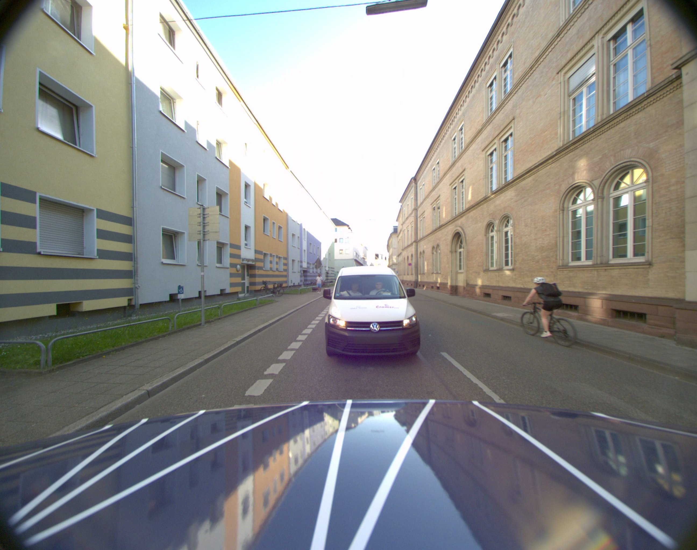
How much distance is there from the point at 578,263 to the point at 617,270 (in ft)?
6.63

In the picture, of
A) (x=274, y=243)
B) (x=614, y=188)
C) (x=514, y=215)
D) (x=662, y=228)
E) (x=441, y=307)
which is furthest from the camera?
(x=274, y=243)

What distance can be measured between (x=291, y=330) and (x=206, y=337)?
230 cm

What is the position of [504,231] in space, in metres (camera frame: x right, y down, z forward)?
(7.90, -2.38, 12.48)

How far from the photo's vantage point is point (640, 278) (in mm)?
6182

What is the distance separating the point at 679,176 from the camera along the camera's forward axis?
543cm

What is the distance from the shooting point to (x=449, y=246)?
774 inches

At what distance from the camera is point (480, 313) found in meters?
10.8

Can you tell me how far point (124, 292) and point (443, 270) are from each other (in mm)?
20556

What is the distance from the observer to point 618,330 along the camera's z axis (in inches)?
259

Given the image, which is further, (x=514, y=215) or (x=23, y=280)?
(x=514, y=215)

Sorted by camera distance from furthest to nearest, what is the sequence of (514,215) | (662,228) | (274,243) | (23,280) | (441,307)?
(274,243), (441,307), (514,215), (662,228), (23,280)

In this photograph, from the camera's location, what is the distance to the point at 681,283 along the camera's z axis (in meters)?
5.42

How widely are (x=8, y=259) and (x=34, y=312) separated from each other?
3.97ft

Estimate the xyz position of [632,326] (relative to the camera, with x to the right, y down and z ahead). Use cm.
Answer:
(741, 127, 643)

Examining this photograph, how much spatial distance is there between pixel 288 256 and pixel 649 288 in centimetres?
2263

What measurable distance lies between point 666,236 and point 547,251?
3.69m

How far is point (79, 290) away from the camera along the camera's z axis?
20.7ft

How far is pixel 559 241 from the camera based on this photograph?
8707mm

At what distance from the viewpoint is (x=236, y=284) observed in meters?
14.2

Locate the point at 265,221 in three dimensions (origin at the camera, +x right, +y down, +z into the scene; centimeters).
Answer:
(-669, -446, 1935)

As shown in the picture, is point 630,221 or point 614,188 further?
point 614,188

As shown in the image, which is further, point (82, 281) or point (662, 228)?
point (82, 281)
